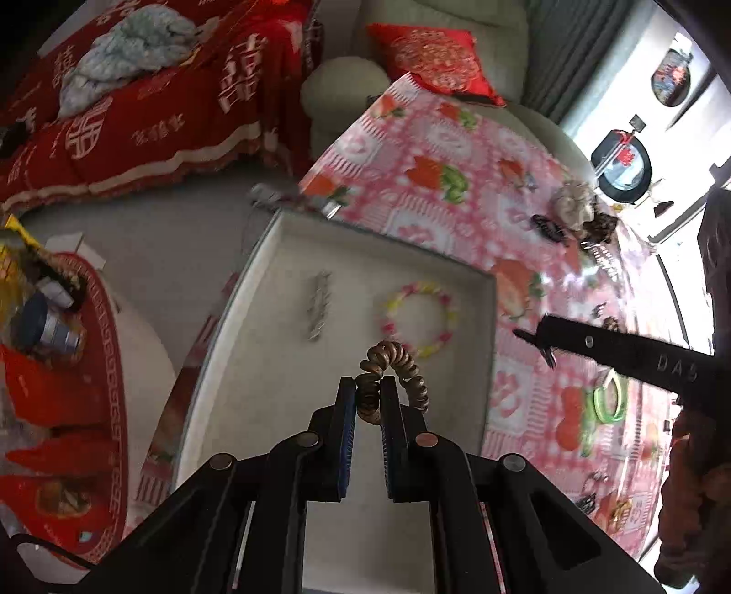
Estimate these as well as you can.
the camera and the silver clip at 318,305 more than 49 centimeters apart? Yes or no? No.
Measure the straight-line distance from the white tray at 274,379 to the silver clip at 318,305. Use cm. 7.1 centimeters.
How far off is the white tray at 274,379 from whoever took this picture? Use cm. 20.6 centimeters.
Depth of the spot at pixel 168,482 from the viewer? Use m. 0.147 meters.
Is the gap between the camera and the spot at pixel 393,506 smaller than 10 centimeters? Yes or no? No.
